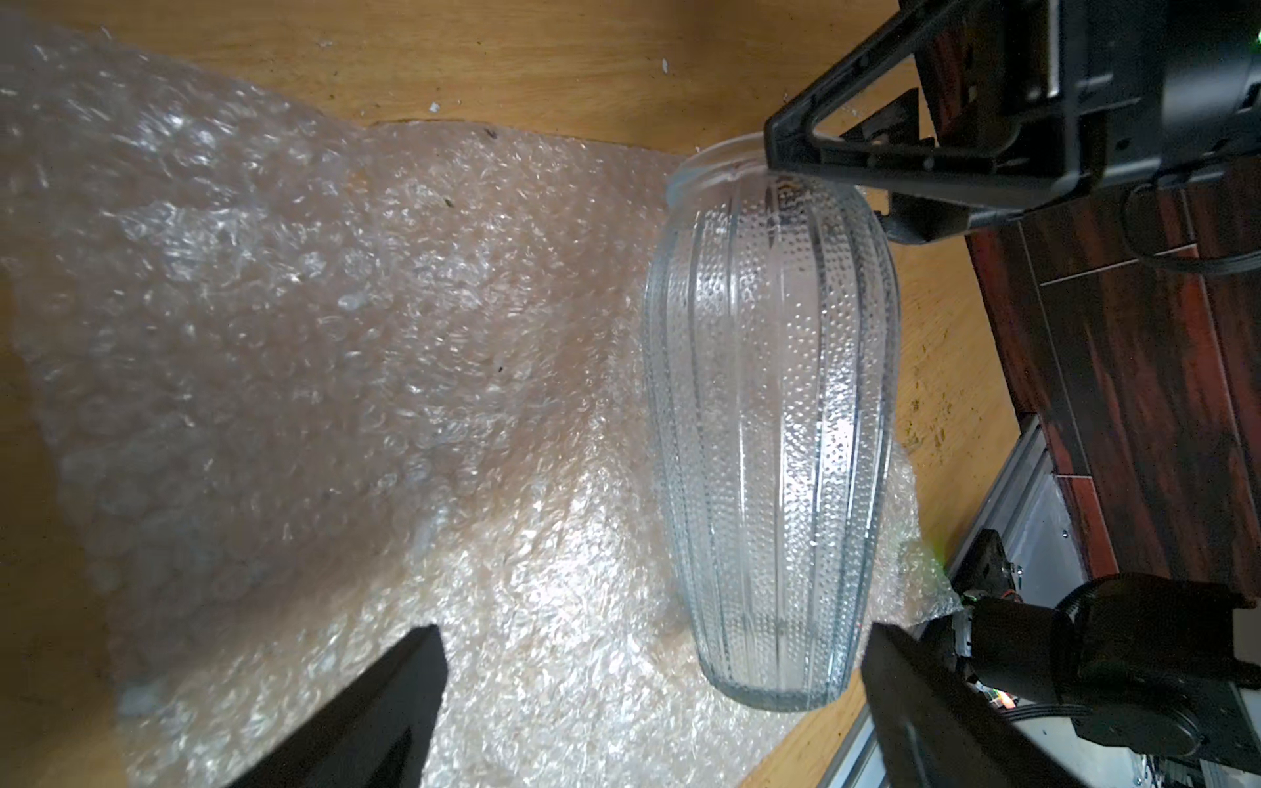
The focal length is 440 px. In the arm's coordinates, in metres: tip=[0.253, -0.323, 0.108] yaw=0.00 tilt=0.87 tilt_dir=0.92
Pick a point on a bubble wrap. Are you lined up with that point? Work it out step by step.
Bubble wrap: at (326, 329)
Where the gripper would land, going straight down: (496, 573)
Offset right in the image ≈ -0.062 m
Offset up in the image ≈ 0.079 m
Image right, in the arm's axes = (cos(yaw), sin(yaw)) = (cos(0.00), sin(0.00)) = (1.000, 0.000)
Image up, in the arm's axes = (-sin(yaw), cos(yaw)) = (0.000, 1.000)
Move = offset right · image right + offset up · image up = -0.062 · (1.000, 0.000) + 0.079 · (0.000, 1.000) = (-0.062, 0.079) m
Target = tip + move = (0.253, -0.323) + (-0.062, 0.079) = (0.191, -0.244) m
Distance to move = √((-0.062)² + 0.079²) = 0.100 m
Lined up (within 0.02 m)? 0.100 ≥ 0.02, so no
